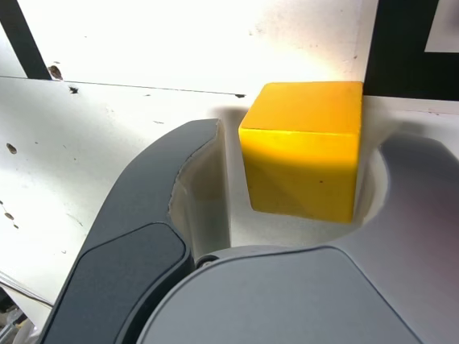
**How far would I have to move to get from the yellow cube near (299, 130) to the black strip near (18, 30) in a straight line?**
16.5 cm.

**Across, is the yellow cube near (299, 130) bigger than 1.9 cm? Yes or no?**
Yes.

**Along the viewing direction, how far away is the black strip near (18, 30)?**
17.2 cm.

**Roughly how long would you say the yellow cube near (299, 130) is?**
5.4 cm.

